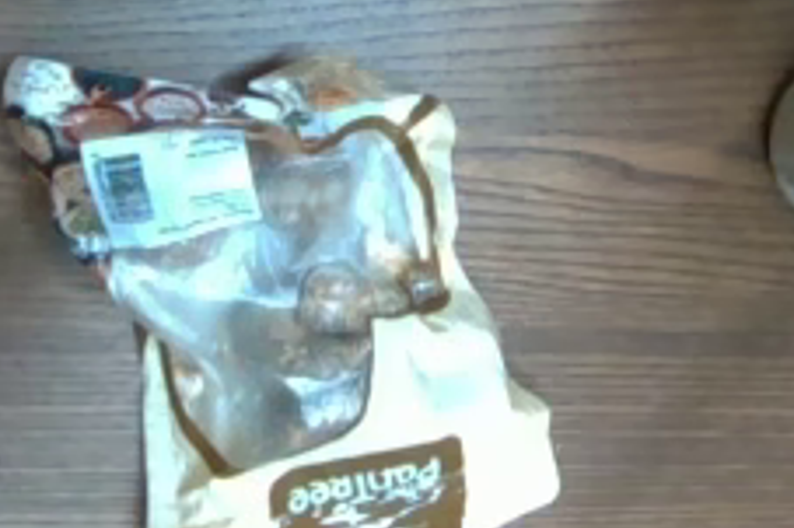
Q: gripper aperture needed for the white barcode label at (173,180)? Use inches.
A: Roughly 1.9 in.
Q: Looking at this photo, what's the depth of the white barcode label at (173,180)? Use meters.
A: Roughly 0.346 m.
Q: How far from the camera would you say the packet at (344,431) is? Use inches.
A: Roughly 14.5 in.
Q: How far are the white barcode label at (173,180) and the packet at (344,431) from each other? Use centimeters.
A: Roughly 10.0 cm.
